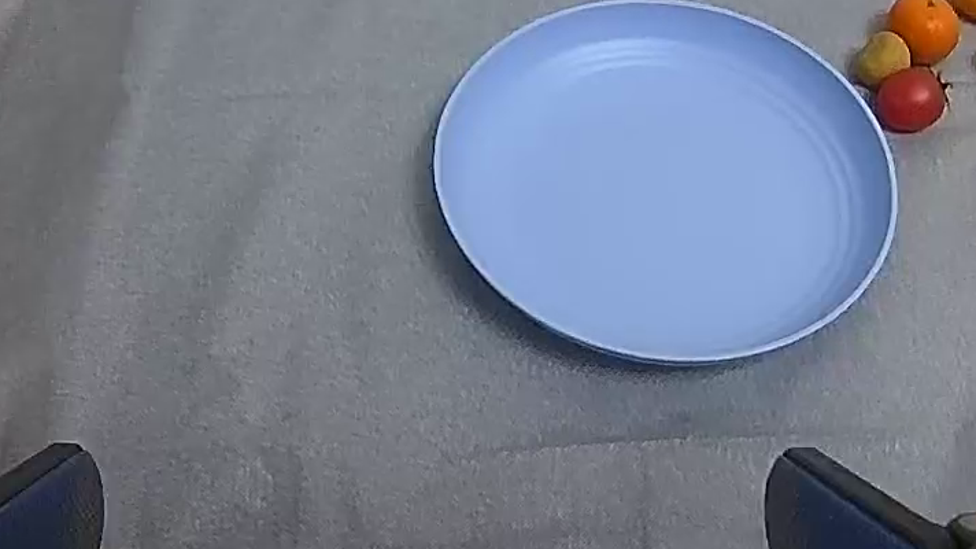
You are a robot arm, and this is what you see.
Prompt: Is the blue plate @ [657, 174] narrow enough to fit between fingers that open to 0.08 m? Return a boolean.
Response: False

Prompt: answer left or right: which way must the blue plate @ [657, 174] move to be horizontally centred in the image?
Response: Left.

